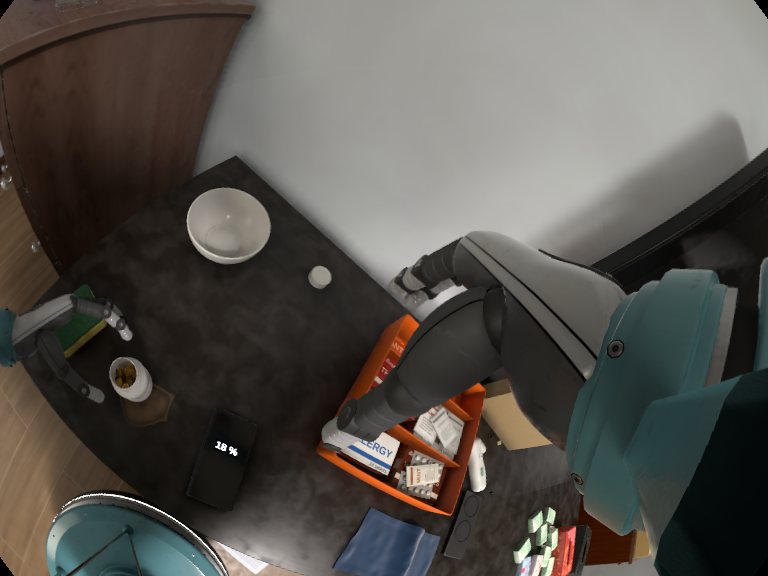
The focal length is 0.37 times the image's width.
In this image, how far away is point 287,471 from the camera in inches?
14.15

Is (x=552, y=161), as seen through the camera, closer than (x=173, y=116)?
Yes

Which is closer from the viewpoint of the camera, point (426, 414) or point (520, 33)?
point (520, 33)

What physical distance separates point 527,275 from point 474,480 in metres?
0.69

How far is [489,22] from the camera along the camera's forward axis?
0.26m

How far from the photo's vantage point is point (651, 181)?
0.985 feet

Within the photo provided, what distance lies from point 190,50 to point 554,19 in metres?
0.59

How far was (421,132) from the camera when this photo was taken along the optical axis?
16.52 inches

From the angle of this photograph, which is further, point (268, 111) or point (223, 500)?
point (268, 111)

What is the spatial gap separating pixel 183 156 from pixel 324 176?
401mm

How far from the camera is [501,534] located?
0.54 metres

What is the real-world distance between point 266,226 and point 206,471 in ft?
1.35

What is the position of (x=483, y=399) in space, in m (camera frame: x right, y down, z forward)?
(0.236, 0.265, 0.608)

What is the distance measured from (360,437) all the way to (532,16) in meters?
0.52

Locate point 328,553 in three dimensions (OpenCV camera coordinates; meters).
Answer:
(-0.092, 0.441, 0.316)

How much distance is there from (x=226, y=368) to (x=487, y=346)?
16.50 inches

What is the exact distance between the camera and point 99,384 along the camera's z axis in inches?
9.20

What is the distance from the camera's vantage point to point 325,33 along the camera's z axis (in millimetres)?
338

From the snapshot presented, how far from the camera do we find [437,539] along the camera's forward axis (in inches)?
16.96

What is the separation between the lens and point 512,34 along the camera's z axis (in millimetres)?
261

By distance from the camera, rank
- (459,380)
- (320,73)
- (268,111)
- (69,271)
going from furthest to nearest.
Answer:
(268,111) → (320,73) → (69,271) → (459,380)

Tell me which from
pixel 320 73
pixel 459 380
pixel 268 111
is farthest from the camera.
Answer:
pixel 268 111

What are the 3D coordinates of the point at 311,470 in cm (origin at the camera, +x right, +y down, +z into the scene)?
(-11.8, 29.6, 38.3)
